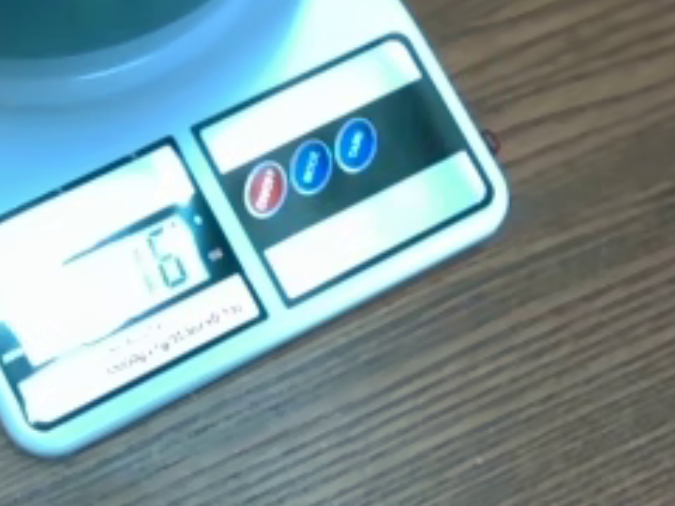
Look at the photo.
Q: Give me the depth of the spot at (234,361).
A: 23.7 centimeters
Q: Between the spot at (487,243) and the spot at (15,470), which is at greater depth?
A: the spot at (487,243)
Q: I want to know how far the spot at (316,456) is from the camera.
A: 24.7 centimeters
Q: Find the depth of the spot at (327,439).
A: 25.0 centimeters
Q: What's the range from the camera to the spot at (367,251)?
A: 25.3 centimeters
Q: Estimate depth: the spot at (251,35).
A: 25.7 centimeters
